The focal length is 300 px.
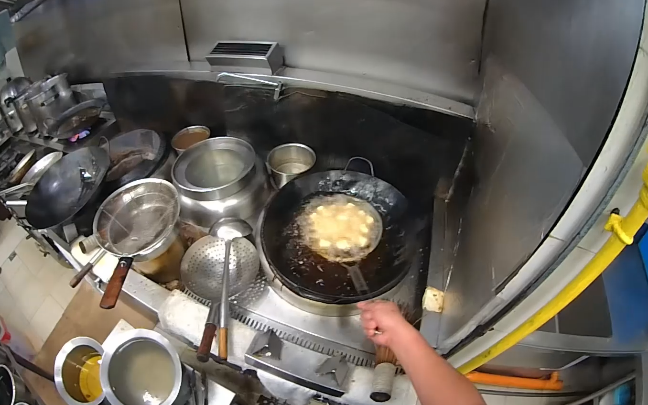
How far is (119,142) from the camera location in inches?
44.53

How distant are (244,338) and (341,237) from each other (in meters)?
0.382

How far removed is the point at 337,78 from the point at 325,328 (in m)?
0.803

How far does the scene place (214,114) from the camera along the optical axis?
109.1 cm

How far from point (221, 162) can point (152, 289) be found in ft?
1.822

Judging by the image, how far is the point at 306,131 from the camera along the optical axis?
1.045 m

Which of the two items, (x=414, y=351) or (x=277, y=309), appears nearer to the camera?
(x=414, y=351)

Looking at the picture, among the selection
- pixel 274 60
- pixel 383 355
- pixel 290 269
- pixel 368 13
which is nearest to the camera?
pixel 383 355

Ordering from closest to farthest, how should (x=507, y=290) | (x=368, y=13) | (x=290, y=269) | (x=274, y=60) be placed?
(x=507, y=290)
(x=290, y=269)
(x=368, y=13)
(x=274, y=60)

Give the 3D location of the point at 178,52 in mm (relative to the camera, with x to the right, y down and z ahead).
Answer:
(-623, -668, 1053)

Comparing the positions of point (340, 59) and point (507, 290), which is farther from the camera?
point (340, 59)

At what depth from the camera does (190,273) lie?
2.580 ft

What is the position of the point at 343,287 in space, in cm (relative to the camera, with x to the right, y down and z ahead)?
(5.2, 21.5, 72.5)

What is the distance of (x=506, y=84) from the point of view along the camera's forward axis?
53.7cm

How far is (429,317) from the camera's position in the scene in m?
0.726

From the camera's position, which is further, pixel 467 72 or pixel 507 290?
pixel 467 72

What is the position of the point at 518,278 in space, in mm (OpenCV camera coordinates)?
(337, 127, 412)

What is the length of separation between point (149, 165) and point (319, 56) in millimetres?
759

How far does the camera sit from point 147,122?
1164mm

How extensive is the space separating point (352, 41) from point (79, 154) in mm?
1173

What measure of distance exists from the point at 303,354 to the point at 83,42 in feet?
6.307

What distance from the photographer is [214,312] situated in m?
0.667

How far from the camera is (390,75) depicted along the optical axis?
94.5 centimetres
